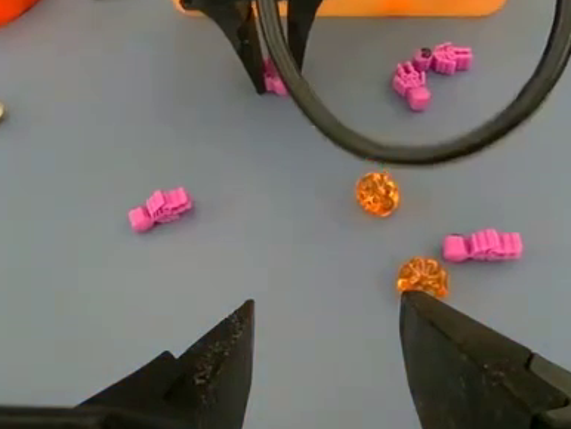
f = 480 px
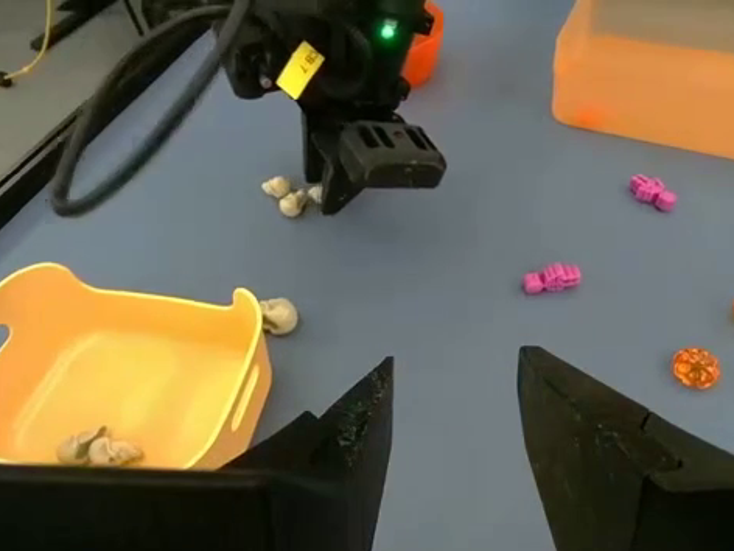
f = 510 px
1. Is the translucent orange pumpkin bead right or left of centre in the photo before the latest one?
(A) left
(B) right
(B)
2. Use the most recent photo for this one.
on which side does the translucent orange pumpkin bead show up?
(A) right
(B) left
(A)
